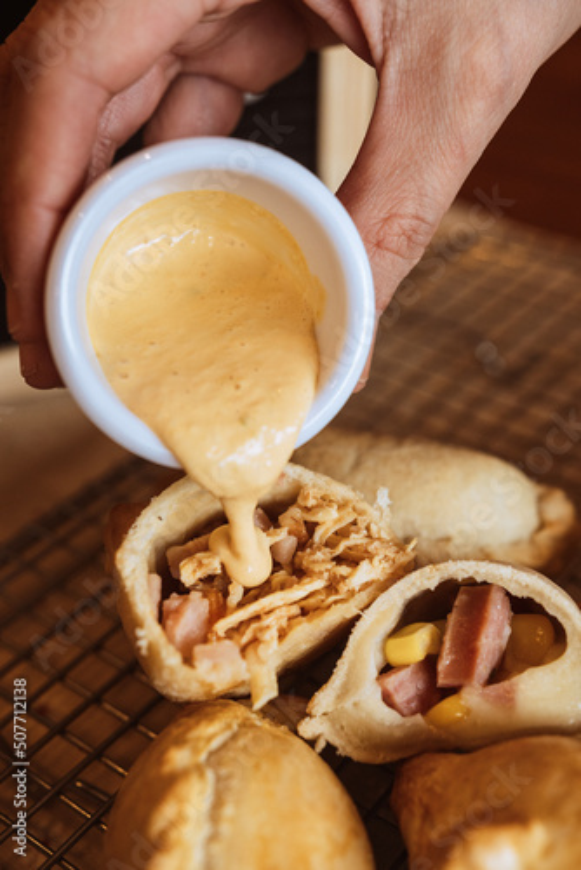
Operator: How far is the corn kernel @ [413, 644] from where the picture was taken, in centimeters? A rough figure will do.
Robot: 29 cm
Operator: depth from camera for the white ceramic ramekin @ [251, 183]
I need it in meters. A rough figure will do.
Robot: 0.28 m
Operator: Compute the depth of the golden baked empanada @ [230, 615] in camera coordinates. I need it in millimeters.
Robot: 289 mm
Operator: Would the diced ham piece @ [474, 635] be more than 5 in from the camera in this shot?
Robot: yes
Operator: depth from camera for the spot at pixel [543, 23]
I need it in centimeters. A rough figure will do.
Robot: 32 cm
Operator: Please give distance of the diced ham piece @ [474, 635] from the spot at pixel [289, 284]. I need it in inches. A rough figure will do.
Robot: 3 in
